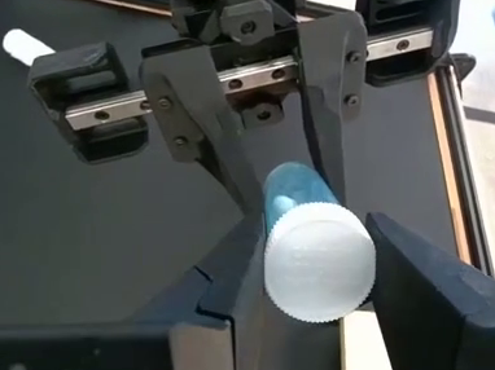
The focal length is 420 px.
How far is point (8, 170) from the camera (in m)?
0.481
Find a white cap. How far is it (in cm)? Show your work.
Location: (319, 260)
Edge pixels: (320, 203), (320, 321)
Size in pixels = 321 − 203 = 118 px
Actual size ≈ 2.8 cm
Distance from the camera = focal length × actual size / size in pixels = 420 × 2.8 / 118 = 10.0 cm
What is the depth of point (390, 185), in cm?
59.7
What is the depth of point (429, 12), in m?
0.193
